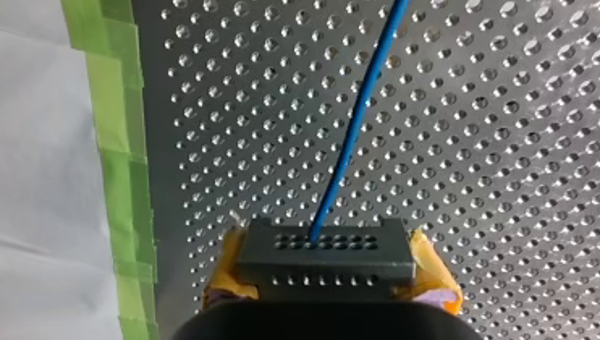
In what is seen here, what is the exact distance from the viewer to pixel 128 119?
0.378 metres

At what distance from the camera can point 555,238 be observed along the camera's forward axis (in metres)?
0.366

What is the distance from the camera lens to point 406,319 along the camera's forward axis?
7.7 centimetres

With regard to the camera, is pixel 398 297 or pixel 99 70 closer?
pixel 398 297

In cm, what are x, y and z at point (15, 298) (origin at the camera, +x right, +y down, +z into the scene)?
(-32.1, 14.5, 56.2)

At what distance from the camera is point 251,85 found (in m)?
0.341

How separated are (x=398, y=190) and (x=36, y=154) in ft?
1.004

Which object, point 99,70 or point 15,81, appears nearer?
point 99,70

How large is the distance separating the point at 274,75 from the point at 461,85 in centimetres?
12.5

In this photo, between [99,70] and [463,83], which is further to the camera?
[99,70]

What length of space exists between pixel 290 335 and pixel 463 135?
285 millimetres

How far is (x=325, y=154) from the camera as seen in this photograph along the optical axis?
36.7 centimetres

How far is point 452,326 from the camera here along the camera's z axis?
7.8 cm

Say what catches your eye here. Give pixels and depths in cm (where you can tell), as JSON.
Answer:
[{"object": "green tape strip", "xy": [102, 93], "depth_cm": 36.9}, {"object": "perforated metal table", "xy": [540, 133], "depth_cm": 32.0}, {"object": "black rectangular connector", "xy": [325, 255], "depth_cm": 11.5}, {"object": "thin blue cable", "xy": [363, 99]}]

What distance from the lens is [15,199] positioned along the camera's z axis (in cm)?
46.9

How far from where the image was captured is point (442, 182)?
35.6 cm

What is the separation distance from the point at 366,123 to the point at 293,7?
3.65 inches

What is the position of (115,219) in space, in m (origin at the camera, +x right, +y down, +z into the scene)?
(-0.165, 0.044, 0.444)
